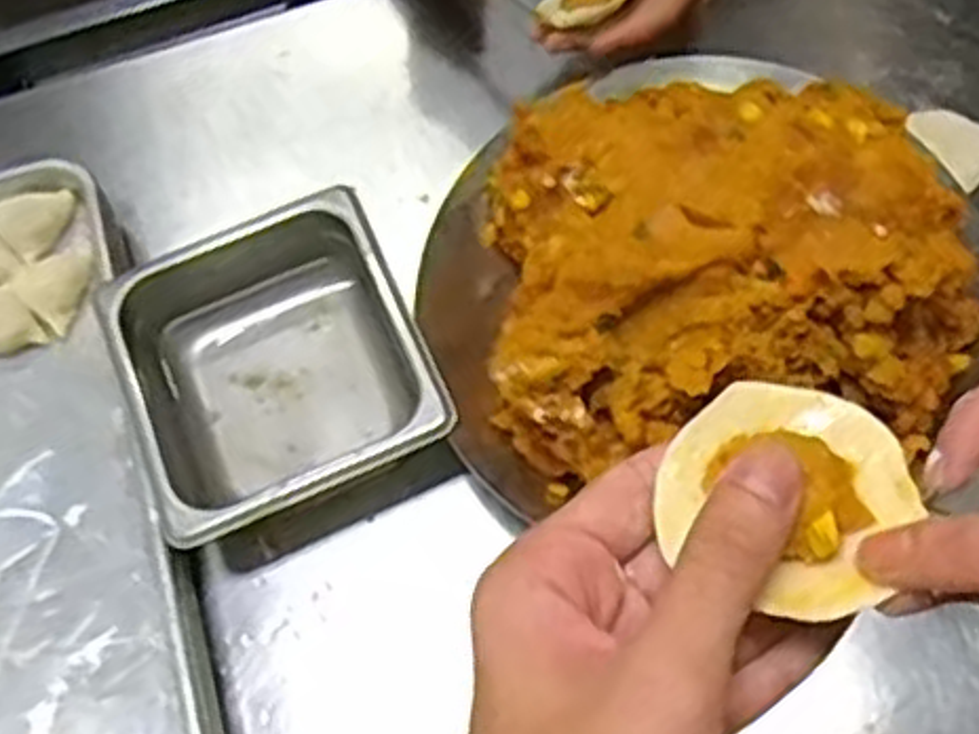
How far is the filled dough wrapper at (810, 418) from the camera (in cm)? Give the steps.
Endpoints: (652, 511), (928, 511)
Physical span ≈ 7.1 cm
Span in the image = 928 − 652 = 276 px
Focal length ≈ 1200 px
Depth = focal length × physical span ÷ span in the image = 1200 × 7.1 ÷ 276 = 30.9 cm
